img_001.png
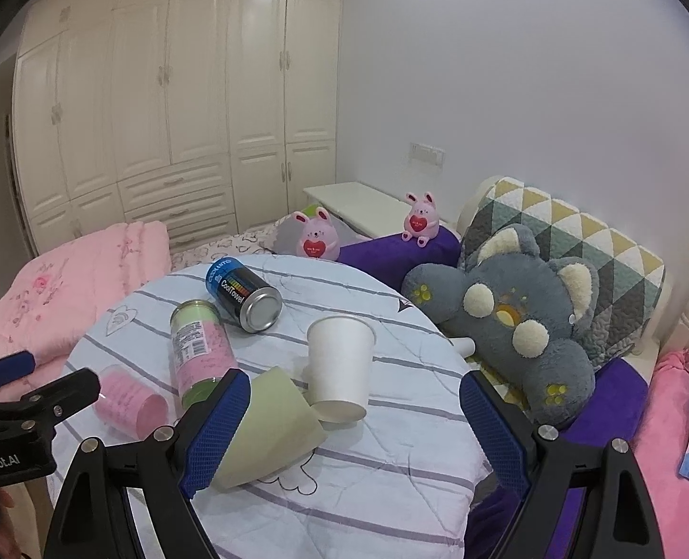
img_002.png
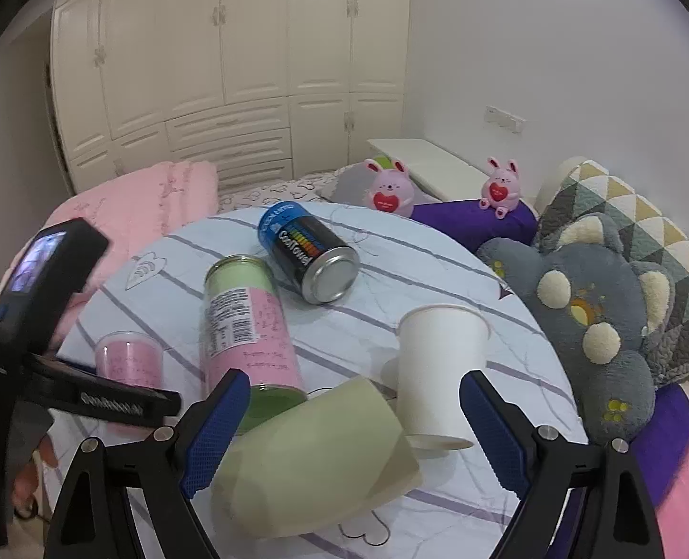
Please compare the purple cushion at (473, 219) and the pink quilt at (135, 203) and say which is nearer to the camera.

the purple cushion

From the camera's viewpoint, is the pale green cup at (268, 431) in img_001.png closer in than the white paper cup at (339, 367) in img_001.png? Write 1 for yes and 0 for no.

1

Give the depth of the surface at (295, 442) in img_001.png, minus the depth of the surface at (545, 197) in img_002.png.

-0.537 metres

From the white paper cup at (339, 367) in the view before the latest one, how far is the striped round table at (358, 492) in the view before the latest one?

0.112 metres

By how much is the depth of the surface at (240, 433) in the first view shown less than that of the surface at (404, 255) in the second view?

0.158 metres

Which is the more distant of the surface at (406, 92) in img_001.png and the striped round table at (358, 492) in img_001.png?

the surface at (406, 92) in img_001.png

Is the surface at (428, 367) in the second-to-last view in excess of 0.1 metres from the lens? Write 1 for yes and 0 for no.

1

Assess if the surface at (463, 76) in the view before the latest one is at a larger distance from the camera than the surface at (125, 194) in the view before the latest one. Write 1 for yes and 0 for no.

0

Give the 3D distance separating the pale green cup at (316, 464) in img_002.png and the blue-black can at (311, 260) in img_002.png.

0.167 metres

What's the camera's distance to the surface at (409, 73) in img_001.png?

1.200 metres

